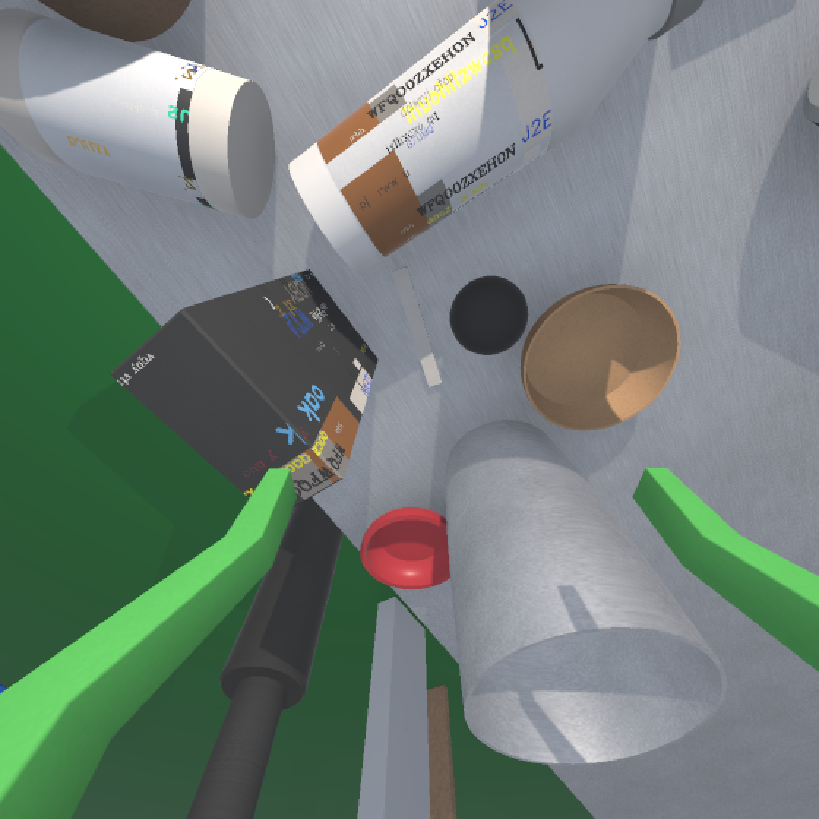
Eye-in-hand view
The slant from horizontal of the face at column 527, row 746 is 90 deg.
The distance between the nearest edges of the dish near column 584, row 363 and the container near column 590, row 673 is 13 mm.
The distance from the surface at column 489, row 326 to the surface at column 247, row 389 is 122 mm.
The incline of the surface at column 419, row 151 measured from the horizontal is 4 deg.
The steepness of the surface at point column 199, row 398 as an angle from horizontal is 0 deg.
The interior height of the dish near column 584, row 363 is 22 mm.
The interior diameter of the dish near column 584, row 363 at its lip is 84 mm.
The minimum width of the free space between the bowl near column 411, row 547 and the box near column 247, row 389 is 103 mm.
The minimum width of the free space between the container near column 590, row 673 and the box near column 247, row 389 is 78 mm.
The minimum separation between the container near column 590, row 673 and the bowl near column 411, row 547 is 11 mm.
